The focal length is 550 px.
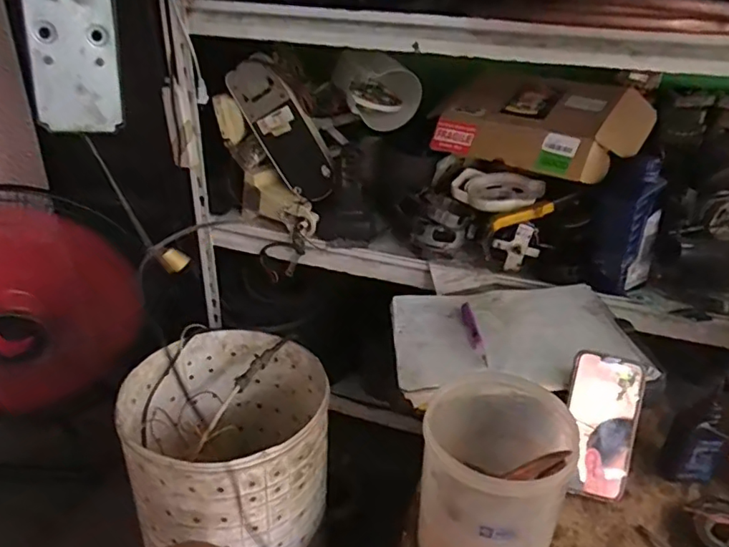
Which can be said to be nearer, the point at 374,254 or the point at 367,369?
the point at 374,254

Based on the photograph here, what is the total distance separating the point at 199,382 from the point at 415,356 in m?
0.33

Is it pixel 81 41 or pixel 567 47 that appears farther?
pixel 567 47

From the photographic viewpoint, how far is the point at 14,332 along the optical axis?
81.4cm

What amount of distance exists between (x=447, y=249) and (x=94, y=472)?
0.86 meters

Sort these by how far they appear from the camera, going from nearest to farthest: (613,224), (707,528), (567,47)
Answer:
(707,528), (567,47), (613,224)

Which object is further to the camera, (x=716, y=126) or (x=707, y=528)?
(x=716, y=126)

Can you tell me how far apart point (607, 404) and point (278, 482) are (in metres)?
0.39

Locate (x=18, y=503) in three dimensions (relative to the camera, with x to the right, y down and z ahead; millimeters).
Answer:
(-679, 452, 1073)

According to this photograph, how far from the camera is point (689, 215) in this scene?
32.56 inches

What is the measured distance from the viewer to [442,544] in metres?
0.53

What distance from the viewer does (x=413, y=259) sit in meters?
0.94

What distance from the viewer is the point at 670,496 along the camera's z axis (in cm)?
64.2

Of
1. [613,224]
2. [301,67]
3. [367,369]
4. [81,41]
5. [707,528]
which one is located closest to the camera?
[81,41]

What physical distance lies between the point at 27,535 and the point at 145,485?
696 mm

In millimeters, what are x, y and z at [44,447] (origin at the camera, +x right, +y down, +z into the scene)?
(-623, 339, 1066)

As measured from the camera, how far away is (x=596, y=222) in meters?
0.89

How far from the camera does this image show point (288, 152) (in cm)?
98.6

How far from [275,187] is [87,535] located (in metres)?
0.83

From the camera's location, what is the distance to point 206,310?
3.807 ft

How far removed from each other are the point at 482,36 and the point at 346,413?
2.484 ft

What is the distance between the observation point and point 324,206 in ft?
3.33

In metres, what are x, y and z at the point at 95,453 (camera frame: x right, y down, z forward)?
(-0.550, 0.368, 1.119)
